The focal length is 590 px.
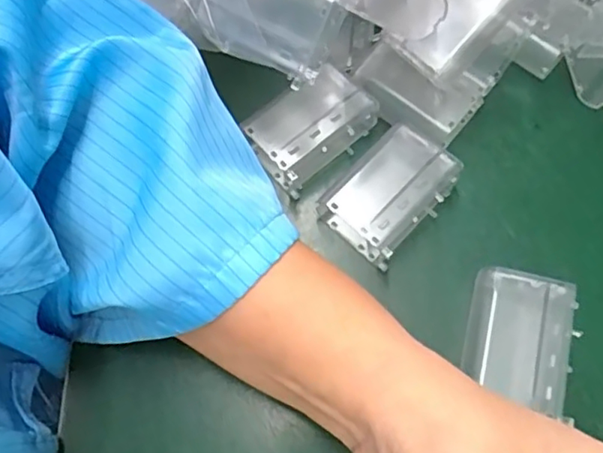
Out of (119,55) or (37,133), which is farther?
(119,55)

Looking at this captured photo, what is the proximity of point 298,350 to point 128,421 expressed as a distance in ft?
0.335

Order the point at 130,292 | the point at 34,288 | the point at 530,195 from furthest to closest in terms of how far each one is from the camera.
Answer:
the point at 530,195
the point at 130,292
the point at 34,288

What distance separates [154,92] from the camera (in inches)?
8.44

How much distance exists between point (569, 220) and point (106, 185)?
0.205 metres

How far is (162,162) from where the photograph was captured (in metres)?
0.202

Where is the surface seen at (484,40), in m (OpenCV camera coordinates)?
(0.081, -0.082, 0.260)

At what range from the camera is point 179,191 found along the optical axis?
0.201m

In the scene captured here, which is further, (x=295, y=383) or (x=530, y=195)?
(x=530, y=195)

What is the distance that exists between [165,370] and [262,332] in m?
0.081

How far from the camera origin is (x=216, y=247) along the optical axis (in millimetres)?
199

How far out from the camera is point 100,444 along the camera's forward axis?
247mm

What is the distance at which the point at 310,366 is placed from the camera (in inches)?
7.55

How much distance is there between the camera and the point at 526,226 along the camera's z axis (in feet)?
0.901

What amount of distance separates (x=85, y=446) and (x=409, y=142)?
0.193m

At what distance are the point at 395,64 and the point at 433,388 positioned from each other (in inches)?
6.74

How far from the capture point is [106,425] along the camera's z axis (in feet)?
0.821

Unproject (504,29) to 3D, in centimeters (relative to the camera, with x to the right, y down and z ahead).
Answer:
(9.1, -8.8, 26.3)

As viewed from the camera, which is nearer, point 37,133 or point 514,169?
point 37,133

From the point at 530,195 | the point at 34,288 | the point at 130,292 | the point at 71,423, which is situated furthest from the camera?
the point at 530,195

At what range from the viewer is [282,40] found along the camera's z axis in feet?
0.805

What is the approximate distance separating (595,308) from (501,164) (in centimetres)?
7.8

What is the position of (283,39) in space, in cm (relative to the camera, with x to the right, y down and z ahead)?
(-0.8, -7.8, 24.5)
